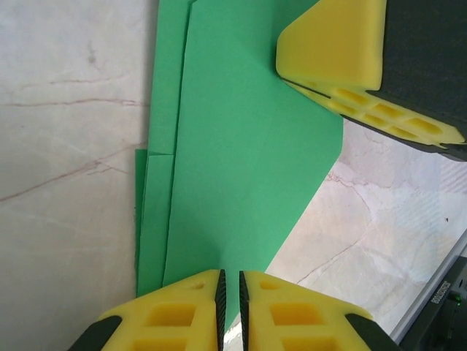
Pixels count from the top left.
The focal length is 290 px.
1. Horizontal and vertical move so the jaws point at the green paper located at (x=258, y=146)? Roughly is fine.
right: 1 cm, then up: 4 cm
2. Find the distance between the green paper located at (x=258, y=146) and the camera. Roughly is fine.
10 cm
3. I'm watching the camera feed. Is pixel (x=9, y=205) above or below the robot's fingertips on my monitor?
above
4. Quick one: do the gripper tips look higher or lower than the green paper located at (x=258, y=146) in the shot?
lower
